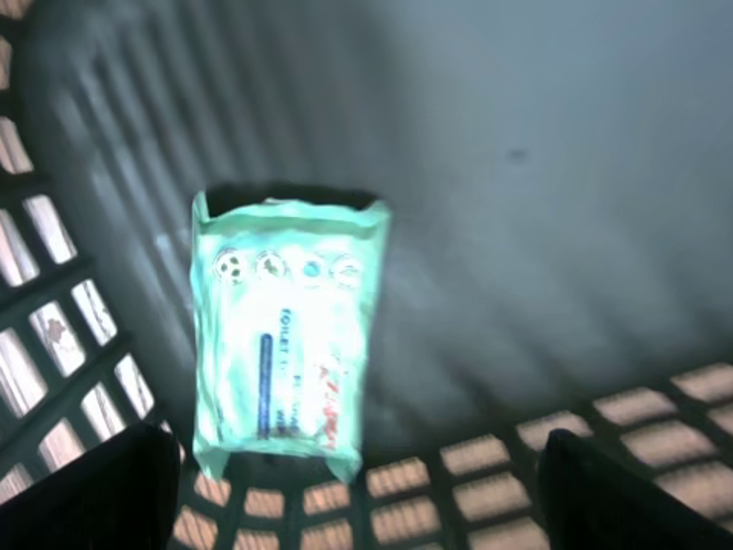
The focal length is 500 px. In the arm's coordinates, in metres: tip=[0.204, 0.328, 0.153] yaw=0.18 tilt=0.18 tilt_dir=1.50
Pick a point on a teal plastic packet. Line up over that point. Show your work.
Teal plastic packet: pixel (286, 252)
Where the gripper would land: (340, 281)
Offset right in the picture ~ -0.022 m
Offset up in the picture ~ 0.012 m
Picture right, in the arm's axes = (cos(yaw), sin(yaw)) = (cos(0.18), sin(0.18)) = (0.984, 0.179)
Picture up, in the arm's axes = (-sin(yaw), cos(yaw)) = (-0.179, 0.984)
Move = offset right * picture right + offset up * picture up = -0.022 * (0.984, 0.179) + 0.012 * (-0.179, 0.984) = (-0.024, 0.008) m
Target = tip + move = (0.204, 0.328) + (-0.024, 0.008) = (0.180, 0.336) m
Length of the move = sqrt((-0.024)**2 + 0.008**2) = 0.025 m
Already lined up (within 0.02 m)? 0.025 >= 0.02, so no
